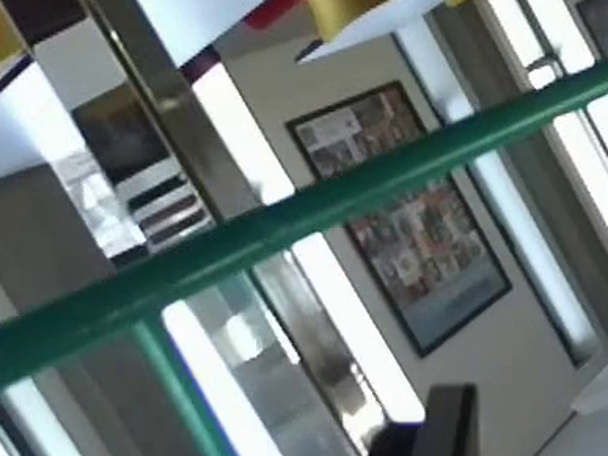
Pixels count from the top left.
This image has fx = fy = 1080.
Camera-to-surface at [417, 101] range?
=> 5.57 m
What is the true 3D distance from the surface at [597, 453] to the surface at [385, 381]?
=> 1.00 m
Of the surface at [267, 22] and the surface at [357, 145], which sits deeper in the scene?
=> the surface at [357, 145]
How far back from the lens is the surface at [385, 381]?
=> 4.83 m
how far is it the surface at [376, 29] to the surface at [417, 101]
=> 0.87 m
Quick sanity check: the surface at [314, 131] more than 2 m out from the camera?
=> yep
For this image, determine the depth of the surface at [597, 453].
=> 4.61 m
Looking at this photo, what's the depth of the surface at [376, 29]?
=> 4.77 m
